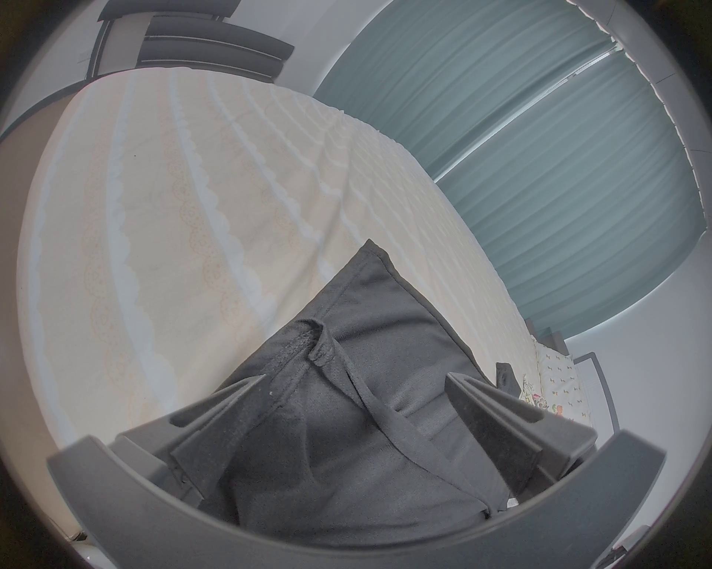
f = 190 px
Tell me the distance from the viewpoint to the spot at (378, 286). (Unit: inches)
8.1 inches
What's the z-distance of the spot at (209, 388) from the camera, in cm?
8.2 centimetres
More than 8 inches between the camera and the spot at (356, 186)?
yes
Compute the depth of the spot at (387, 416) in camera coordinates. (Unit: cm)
12.8 centimetres
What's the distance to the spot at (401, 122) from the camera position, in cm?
124.6 centimetres
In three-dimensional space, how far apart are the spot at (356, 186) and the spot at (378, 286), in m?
0.197 metres
